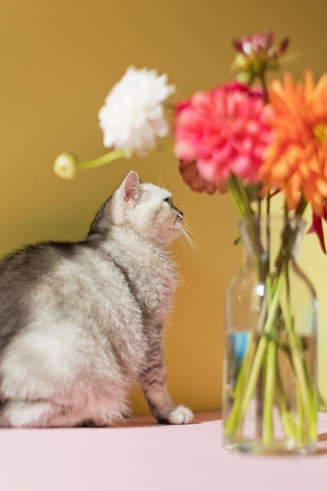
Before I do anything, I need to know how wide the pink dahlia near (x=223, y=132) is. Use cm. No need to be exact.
10 cm.
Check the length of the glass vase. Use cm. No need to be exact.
26 cm.
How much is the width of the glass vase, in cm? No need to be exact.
10 cm.
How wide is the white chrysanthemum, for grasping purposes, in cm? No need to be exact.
9 cm.
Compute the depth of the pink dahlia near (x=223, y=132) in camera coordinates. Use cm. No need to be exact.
97 cm.
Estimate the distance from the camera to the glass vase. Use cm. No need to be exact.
103 cm.
